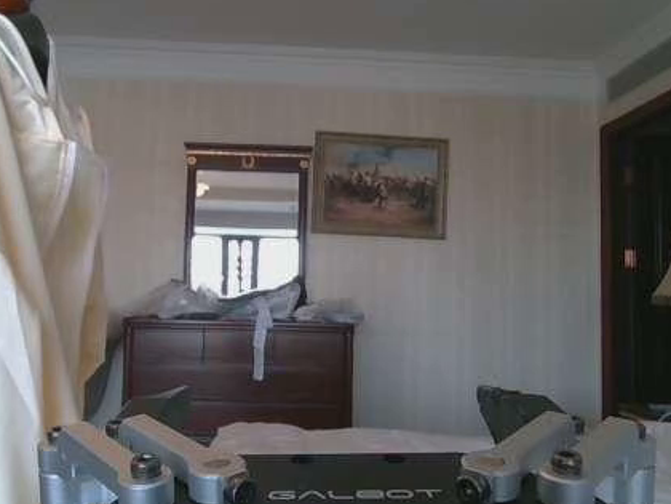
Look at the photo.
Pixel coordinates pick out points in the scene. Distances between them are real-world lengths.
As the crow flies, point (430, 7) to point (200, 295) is 6 ft.
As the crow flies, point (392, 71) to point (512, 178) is 3 ft.
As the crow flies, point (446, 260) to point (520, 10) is 5 ft.
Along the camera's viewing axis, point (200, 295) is 11 ft out.
